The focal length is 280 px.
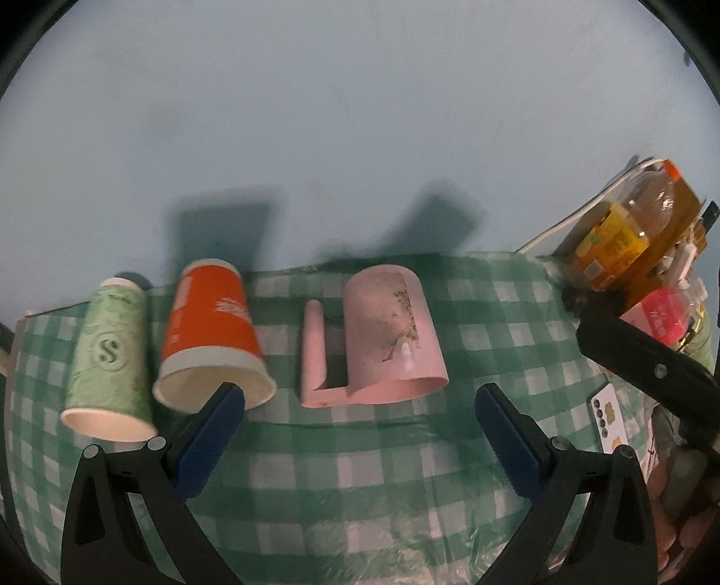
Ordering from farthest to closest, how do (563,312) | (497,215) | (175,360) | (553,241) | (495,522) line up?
(553,241) → (563,312) → (497,215) → (495,522) → (175,360)

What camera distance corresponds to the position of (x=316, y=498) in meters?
0.170

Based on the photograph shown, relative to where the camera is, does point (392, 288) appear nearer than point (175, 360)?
No

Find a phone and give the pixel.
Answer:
(610,419)

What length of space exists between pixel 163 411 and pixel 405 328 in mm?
210

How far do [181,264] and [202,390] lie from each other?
131mm

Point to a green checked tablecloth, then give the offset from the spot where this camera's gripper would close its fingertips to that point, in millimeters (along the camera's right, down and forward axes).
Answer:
(360, 473), offset (2, 98, 56)

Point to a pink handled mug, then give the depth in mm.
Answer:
(387,333), 176 mm

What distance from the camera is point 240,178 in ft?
0.592

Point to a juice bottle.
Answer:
(626,234)

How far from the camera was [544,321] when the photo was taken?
292mm

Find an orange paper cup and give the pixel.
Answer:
(212, 333)

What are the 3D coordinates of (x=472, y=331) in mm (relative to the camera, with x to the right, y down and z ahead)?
(119, 30, 270)

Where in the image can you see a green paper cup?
(110, 360)

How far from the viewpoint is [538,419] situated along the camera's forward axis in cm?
22.6

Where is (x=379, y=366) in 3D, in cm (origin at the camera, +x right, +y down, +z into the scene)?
(1.3, 3.9, 16.7)

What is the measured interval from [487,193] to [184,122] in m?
0.271

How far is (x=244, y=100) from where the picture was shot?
0.129 m

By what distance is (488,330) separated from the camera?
0.274 m

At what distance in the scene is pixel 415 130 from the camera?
0.175 metres

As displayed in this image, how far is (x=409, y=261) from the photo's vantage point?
0.304 metres

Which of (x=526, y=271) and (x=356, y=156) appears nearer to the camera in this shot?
(x=356, y=156)

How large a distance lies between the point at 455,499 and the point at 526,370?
0.512 ft
